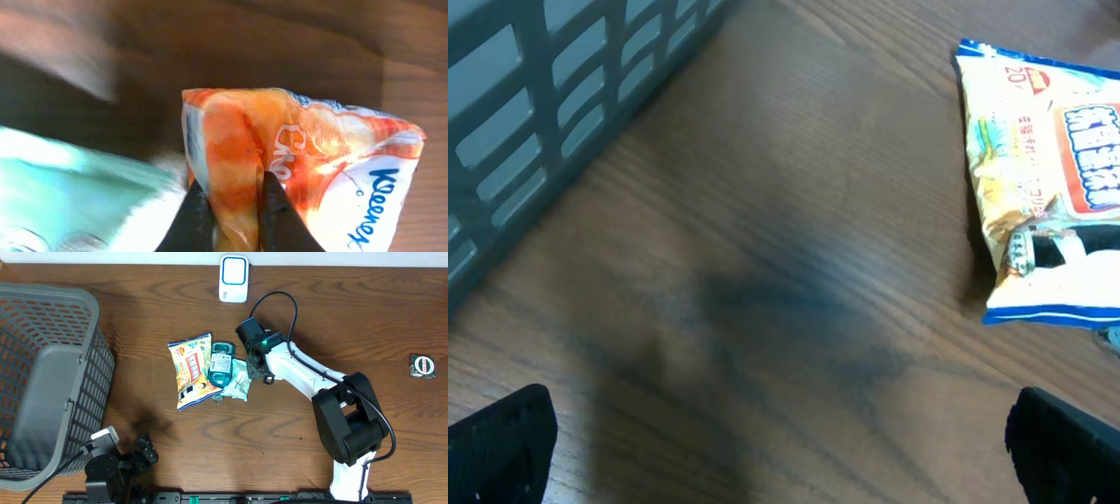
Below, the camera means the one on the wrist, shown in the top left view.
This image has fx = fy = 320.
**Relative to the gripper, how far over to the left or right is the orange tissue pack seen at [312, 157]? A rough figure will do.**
Right by 1 inch.

